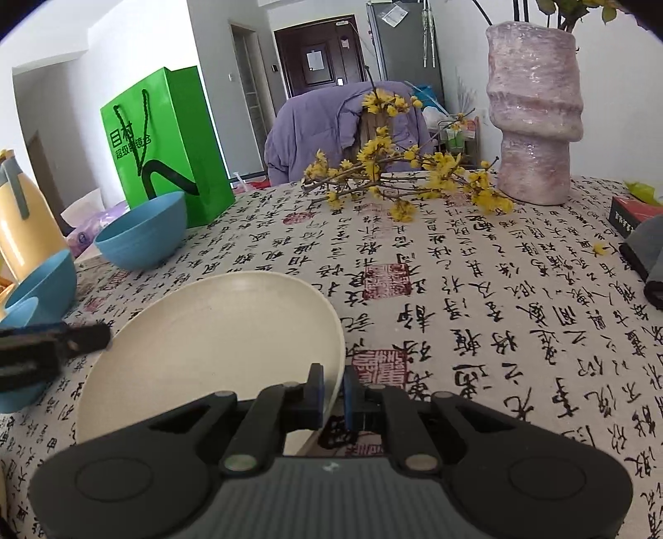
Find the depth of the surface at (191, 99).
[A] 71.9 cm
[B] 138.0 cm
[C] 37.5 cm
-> C
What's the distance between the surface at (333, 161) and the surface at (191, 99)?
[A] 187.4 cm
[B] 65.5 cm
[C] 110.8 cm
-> B
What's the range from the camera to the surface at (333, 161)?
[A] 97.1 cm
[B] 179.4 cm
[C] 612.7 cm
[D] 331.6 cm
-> A
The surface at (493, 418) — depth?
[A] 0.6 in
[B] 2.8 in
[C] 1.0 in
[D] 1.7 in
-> B
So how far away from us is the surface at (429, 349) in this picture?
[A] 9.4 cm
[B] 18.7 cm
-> B
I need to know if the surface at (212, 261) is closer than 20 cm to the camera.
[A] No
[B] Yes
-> A
